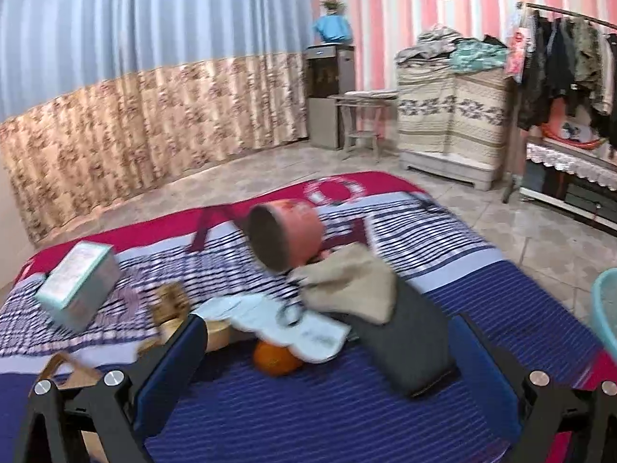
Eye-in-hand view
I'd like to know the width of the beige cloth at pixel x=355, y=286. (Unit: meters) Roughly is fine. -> roughly 0.09 m
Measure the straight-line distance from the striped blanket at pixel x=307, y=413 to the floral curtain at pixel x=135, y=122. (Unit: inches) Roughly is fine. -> roughly 91 in
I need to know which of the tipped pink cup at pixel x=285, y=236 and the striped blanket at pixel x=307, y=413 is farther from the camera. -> the tipped pink cup
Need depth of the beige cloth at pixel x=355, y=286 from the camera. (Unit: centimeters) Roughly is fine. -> roughly 26 cm
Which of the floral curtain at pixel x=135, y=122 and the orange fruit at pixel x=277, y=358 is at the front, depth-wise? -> the orange fruit
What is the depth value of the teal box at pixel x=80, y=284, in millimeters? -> roughly 232 mm
